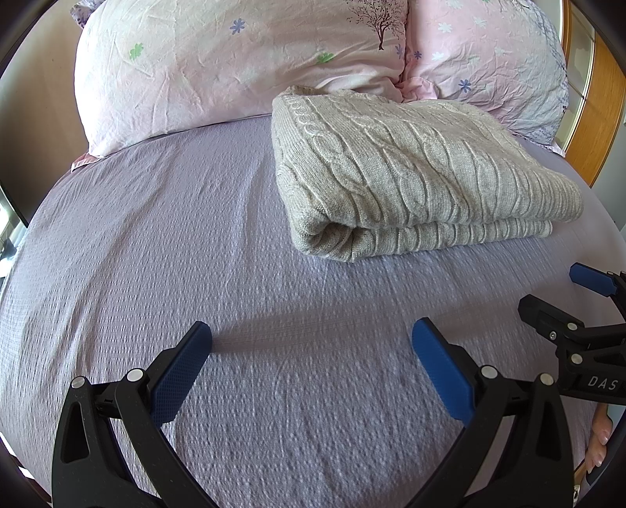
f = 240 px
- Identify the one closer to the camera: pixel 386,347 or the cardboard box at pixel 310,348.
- Not in this picture
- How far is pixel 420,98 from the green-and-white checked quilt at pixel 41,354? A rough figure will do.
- Can't see any green-and-white checked quilt
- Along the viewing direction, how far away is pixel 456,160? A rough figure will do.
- 4 in
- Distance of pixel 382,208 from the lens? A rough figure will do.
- 4 in
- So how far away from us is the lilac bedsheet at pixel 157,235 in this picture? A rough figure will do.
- 6 in
